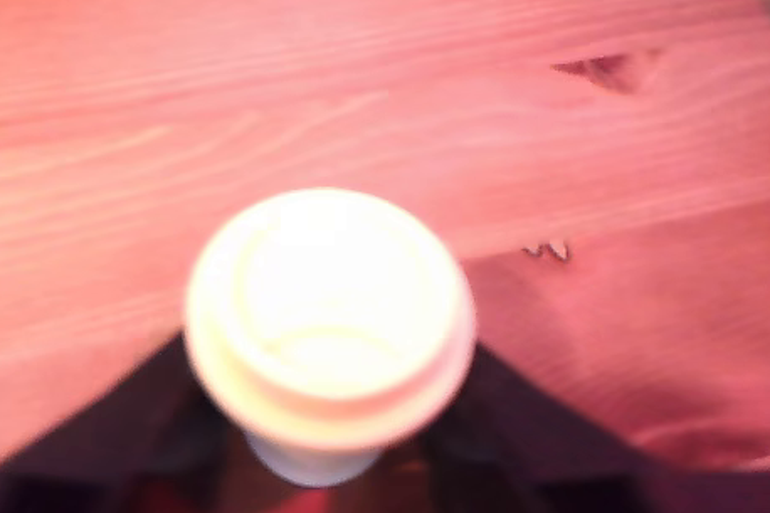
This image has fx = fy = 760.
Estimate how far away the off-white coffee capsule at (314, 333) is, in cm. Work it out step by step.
True size: about 3.4 cm
Opposite edges: (221, 408), (436, 236)
Size in pixels = sqrt((436 - 221)^2 + (408 - 236)^2) = 275 px
Depth = focal length * true size / size in pixels = 760 * 3.4 / 275 = 9.4 cm
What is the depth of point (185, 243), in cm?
15.2
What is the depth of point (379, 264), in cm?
9.6
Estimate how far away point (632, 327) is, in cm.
14.3
